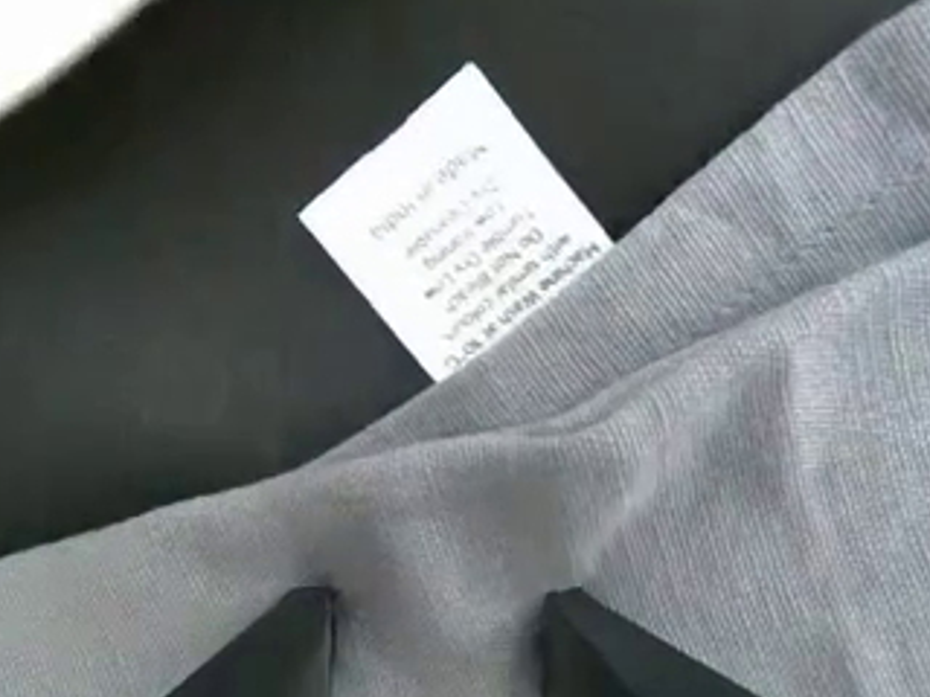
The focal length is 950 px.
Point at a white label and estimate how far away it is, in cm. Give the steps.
Position in the image: (460, 225)
Edges: (366, 301), (542, 153)
Span in pixels = √((542 - 366)² + (301 - 153)²) = 230 px
True span ≈ 2.4 cm
Distance = focal length × true span / span in pixels = 950 × 2.4 / 230 = 9.9 cm
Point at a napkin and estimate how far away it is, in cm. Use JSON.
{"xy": [838, 428], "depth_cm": 9.9}
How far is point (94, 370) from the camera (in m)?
0.107
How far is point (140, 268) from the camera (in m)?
0.105
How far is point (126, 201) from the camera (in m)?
0.104
